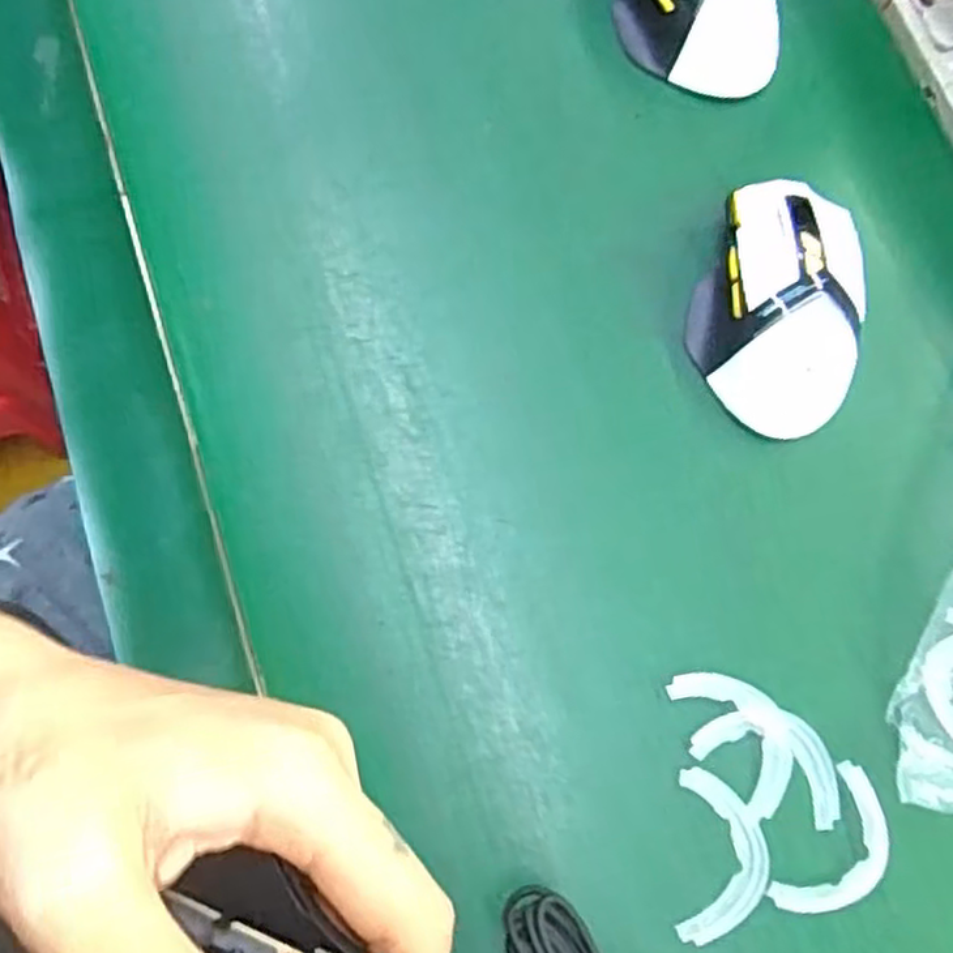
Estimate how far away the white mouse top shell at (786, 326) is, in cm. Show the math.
Opposite edges: (778, 178), (778, 441)
Real size ≈ 11.9 cm
Size in pixels = 441 - 178 = 263 px
Focal length ≈ 910 px
Distance from the camera = focal length · real size / size in pixels = 910 · 11.9 / 263 = 41.2 cm
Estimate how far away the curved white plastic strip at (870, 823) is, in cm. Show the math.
Opposite edges: (860, 766), (781, 910)
Real size ≈ 6.5 cm
Size in pixels = √((860 - 781)² + (910 - 766)²) = 164 px
Distance from the camera = focal length · real size / size in pixels = 910 · 6.5 / 164 = 36.1 cm
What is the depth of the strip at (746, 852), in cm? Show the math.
Opposite edges: (701, 767), (697, 946)
Real size ≈ 7.1 cm
Size in pixels = √((701 - 697)² + (946 - 767)²) = 179 px
Distance from the camera = focal length · real size / size in pixels = 910 · 7.1 / 179 = 36.1 cm
